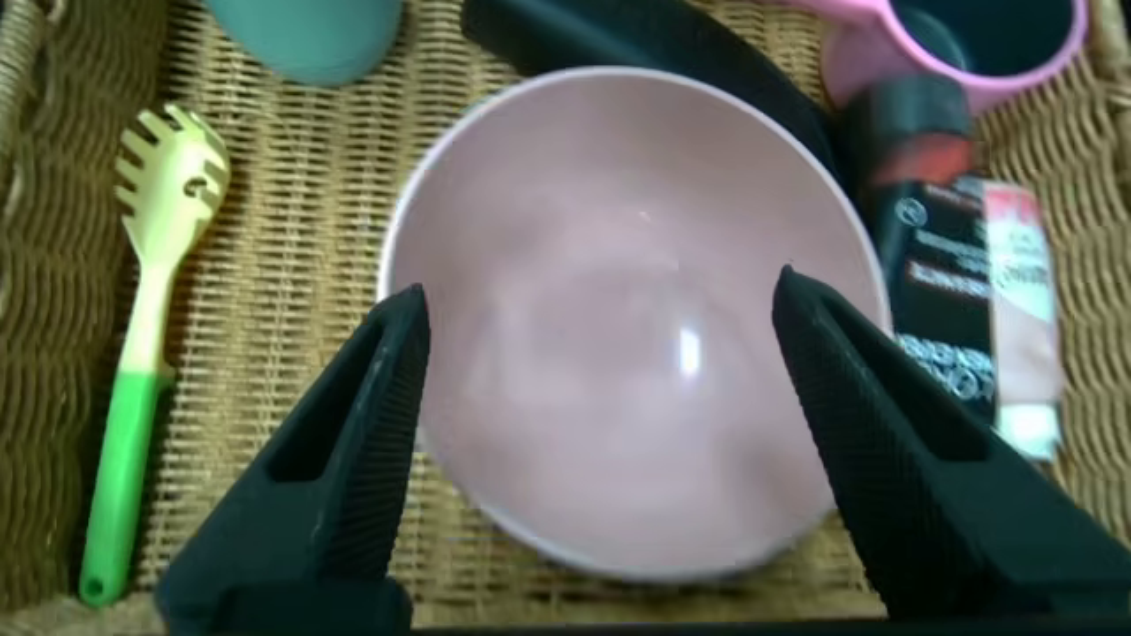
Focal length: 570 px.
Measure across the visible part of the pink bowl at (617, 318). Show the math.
Physical size ≈ 14.6 cm
Opposite edges: (555, 558), (696, 82)
Apparent size = √((696 − 555)² + (558 − 82)²) = 496 px
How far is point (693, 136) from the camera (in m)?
0.193
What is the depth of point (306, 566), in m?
0.063
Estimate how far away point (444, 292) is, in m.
0.193
